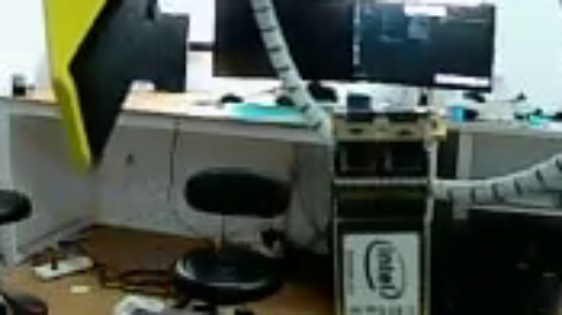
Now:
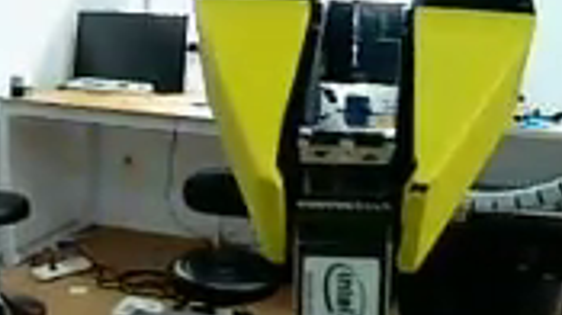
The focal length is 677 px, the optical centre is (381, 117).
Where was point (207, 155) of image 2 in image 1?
[209, 154]
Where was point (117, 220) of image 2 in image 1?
[119, 219]
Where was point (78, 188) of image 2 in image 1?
[80, 187]
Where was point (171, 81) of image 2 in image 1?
[173, 80]
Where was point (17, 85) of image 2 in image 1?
[19, 83]
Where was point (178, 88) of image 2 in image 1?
[179, 87]
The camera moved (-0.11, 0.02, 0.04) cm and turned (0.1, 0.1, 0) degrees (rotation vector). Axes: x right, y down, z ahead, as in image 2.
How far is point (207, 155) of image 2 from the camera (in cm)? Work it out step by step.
In image 1: (209, 154)
Lens distortion: small
With the camera's turn undone = (209, 154) rotated by (-0.1, -0.1, 0) degrees = (208, 155)
Shift in x = 208 - 207 = 1 px, too small to triangulate
Depth by eye ≈ 309.8 cm
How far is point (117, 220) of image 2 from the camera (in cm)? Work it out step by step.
In image 1: (119, 219)
Lens distortion: too large to triangulate
Depth by eye ≈ 320.7 cm
